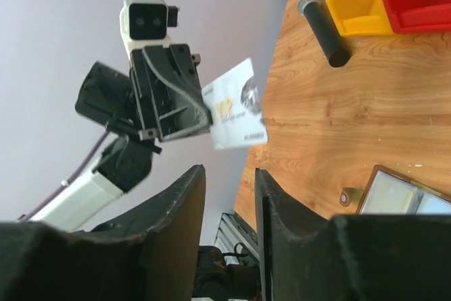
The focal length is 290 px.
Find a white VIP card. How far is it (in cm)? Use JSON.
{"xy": [238, 130], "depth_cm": 20.8}
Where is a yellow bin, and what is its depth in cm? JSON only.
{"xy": [355, 4], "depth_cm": 45.9}
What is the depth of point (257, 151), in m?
0.754
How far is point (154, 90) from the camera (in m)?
0.295
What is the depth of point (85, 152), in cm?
74.1
